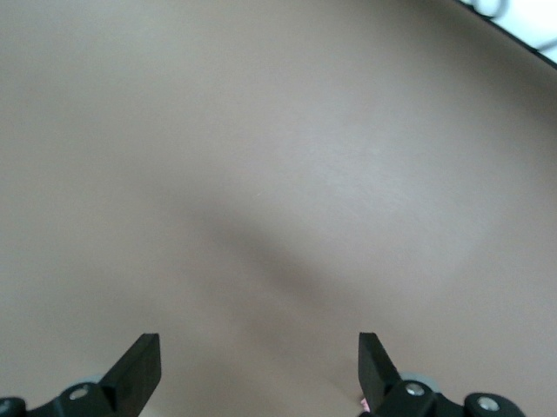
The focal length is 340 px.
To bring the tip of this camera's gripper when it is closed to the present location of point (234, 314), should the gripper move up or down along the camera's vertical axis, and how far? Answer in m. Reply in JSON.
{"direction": "down", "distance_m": 0.082}

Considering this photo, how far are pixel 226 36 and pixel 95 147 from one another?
0.822ft

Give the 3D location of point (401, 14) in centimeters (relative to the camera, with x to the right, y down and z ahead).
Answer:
(15.6, -25.7, 43.3)

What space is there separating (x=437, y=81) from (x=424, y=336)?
335mm

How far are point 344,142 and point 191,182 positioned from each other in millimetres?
219

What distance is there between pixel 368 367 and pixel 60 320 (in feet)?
1.779

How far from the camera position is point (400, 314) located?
17.65 inches

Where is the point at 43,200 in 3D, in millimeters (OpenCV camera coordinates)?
(-363, -18, 509)

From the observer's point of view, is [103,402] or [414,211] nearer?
[103,402]

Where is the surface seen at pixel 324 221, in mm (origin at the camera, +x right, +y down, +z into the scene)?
(58, 12, 457)

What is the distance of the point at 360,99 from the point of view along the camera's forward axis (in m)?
0.444

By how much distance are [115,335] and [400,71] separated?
55.1 cm

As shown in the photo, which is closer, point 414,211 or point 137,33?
point 414,211

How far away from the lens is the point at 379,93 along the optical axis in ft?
1.447

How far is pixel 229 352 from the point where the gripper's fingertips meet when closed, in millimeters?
351

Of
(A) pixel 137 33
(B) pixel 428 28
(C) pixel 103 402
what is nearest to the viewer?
(C) pixel 103 402

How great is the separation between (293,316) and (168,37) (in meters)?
0.431

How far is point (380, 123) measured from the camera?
1.452 ft

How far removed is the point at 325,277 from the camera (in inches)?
18.09

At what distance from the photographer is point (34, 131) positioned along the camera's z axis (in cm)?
50.7

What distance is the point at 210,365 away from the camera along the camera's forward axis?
19.09 inches

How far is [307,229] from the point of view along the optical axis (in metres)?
0.460

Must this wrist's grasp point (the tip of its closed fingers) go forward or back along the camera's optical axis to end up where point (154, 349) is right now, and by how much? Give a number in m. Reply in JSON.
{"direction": "back", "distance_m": 0.019}

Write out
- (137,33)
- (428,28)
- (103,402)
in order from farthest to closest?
(137,33)
(428,28)
(103,402)

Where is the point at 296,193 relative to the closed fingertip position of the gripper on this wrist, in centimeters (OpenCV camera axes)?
(3.1, -8.8, 29.6)

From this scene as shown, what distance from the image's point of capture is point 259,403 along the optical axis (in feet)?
1.567
